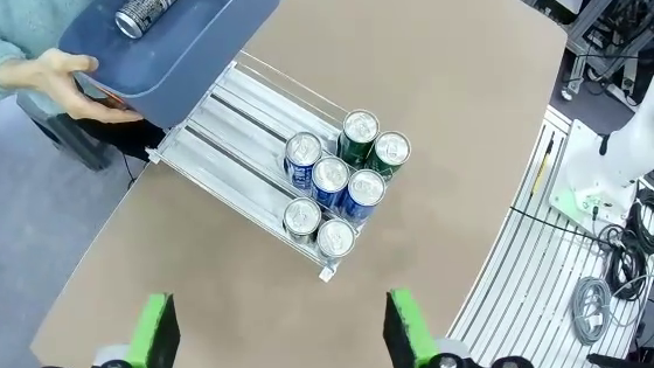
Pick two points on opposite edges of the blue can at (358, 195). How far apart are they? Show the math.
Real size ≈ 4.6 cm
Opposite edges: (346, 189), (376, 204)
Size in the image = sqrt((376 - 346)^2 + (204 - 189)^2) = 34 px
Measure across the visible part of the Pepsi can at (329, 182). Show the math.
Real size ≈ 4.7 cm
Opposite edges: (311, 174), (344, 188)
Size in the image = sqrt((344 - 311)^2 + (188 - 174)^2) = 36 px
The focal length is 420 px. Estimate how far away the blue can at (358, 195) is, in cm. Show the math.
Distance from the camera = focal length * real size / size in the image = 420 * 4.6 / 34 = 56.8 cm
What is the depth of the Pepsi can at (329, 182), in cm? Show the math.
Distance from the camera = focal length * real size / size in the image = 420 * 4.7 / 36 = 54.8 cm
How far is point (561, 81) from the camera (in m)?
1.758
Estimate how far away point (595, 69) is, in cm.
170.1
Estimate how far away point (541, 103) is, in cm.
74.8
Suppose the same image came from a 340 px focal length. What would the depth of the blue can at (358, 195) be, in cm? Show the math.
Distance from the camera = focal length * real size / size in the image = 340 * 4.6 / 34 = 46.0 cm
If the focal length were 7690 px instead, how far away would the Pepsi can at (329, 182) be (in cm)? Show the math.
Distance from the camera = focal length * real size / size in the image = 7690 * 4.7 / 36 = 1004.0 cm
